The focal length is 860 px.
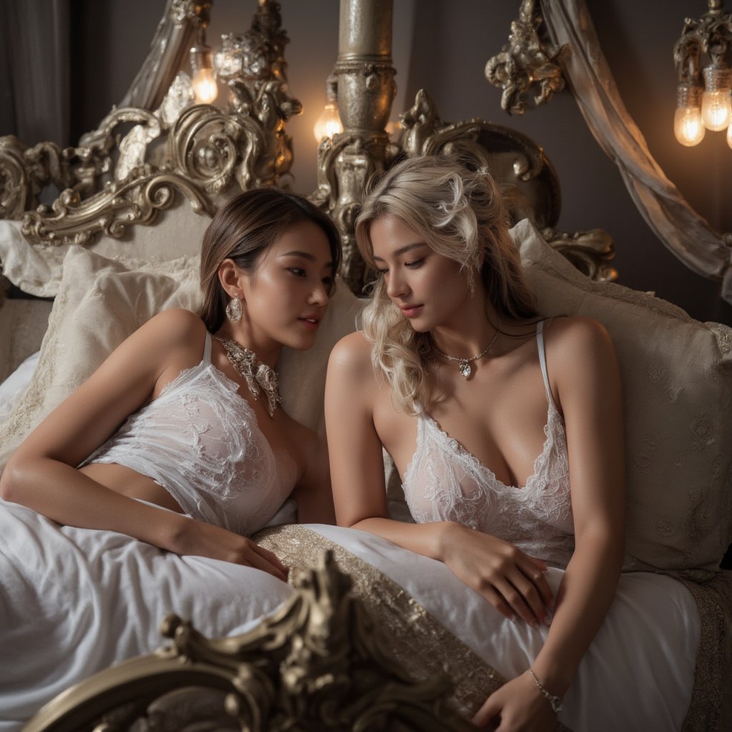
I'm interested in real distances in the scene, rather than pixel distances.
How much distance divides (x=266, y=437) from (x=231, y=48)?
246cm

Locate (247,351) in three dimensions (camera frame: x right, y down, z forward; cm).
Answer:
(-29, -4, 212)

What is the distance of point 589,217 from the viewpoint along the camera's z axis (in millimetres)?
3822

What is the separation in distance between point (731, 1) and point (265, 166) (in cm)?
211

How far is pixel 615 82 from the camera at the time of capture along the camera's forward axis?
3600 mm

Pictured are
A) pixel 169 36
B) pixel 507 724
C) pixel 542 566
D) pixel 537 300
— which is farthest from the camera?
pixel 169 36

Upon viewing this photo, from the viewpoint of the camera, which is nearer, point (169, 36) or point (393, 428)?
point (393, 428)

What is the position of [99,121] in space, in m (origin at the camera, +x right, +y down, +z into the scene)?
(-1.36, -1.25, 4.40)

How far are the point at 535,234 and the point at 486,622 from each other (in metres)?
1.07

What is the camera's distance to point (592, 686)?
59.9 inches

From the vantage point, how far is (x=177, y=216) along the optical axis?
112 inches

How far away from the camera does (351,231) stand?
8.89 ft

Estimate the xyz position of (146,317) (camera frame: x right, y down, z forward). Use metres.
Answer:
(-0.60, -0.13, 2.34)

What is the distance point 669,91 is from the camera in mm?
3609

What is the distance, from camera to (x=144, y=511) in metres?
1.68

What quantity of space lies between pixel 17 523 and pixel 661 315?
145 centimetres

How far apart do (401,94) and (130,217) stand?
1792 millimetres

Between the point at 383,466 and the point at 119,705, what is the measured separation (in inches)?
47.0

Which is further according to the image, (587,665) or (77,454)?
(77,454)

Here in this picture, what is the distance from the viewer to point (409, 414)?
74.0 inches

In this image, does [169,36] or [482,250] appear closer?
[482,250]

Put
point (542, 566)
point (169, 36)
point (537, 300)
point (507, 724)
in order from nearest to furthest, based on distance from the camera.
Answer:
1. point (507, 724)
2. point (542, 566)
3. point (537, 300)
4. point (169, 36)

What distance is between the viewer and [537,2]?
11.0ft
